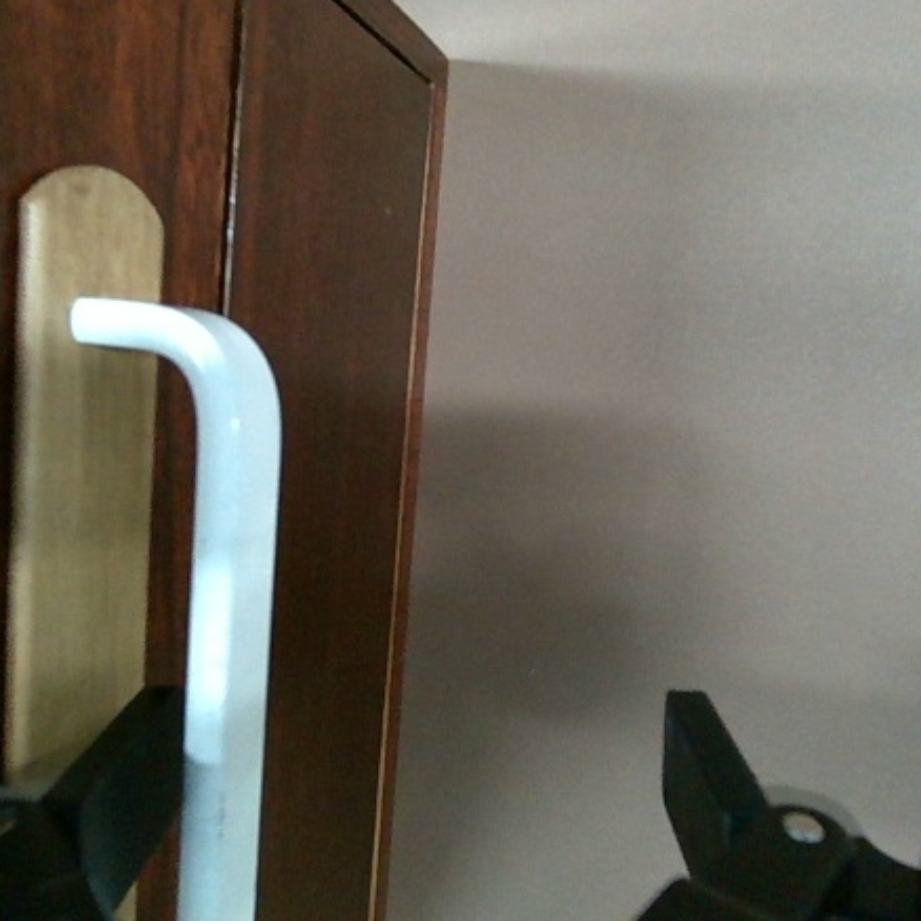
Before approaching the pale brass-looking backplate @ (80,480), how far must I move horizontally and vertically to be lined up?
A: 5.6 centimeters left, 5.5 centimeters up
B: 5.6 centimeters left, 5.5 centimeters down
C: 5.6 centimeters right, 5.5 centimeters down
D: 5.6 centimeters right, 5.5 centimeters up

A: 5.6 centimeters left, 5.5 centimeters up

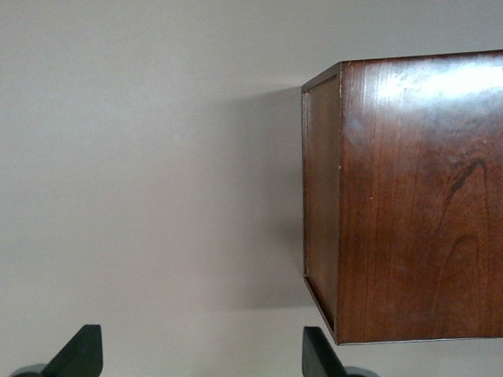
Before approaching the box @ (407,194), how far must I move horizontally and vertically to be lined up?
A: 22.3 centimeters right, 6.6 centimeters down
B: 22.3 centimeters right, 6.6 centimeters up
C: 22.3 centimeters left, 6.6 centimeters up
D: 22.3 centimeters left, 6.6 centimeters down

B: 22.3 centimeters right, 6.6 centimeters up

